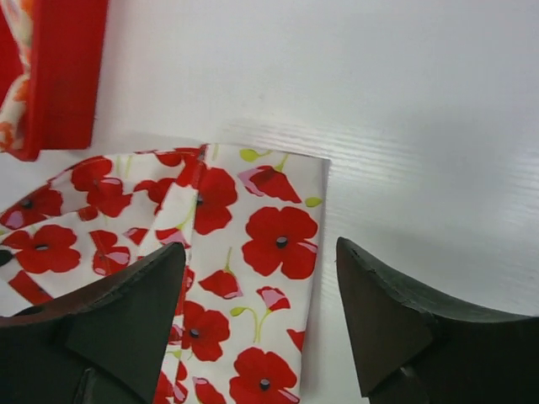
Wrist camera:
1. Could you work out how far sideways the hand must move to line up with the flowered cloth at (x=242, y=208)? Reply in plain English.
Roughly 1.7 centimeters to the left for the flowered cloth at (x=242, y=208).
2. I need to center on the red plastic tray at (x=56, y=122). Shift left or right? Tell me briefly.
I'd say left.
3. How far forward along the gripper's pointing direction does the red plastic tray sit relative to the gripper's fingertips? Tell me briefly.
The red plastic tray is 23.2 centimeters ahead.
